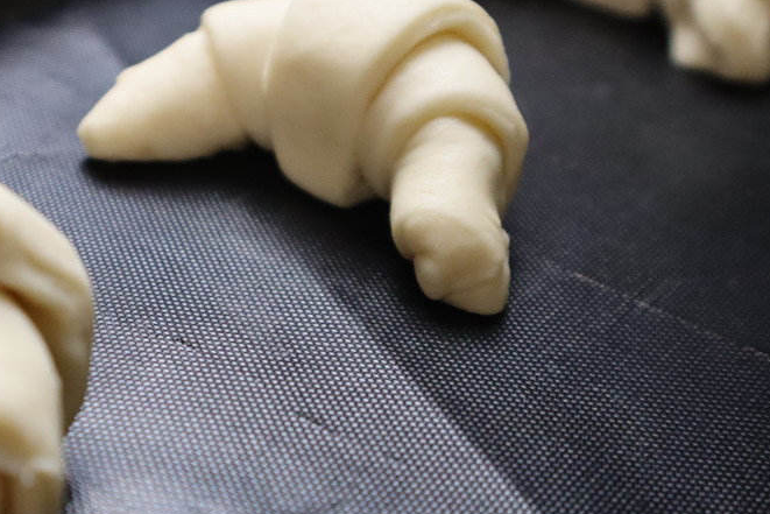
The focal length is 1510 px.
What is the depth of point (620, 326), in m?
0.297
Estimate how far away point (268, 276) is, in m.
0.300
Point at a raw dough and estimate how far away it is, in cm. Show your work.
Pixel: (347, 111)
Opposite edges: (159, 53), (520, 166)
Size in pixels = sqrt((520 - 159)^2 + (166 - 53)^2) = 378 px
Actual size ≈ 7.5 cm
Distance from the camera = focal length * actual size / size in pixels = 1510 * 7.5 / 378 = 30.0 cm
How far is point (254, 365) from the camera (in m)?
0.283
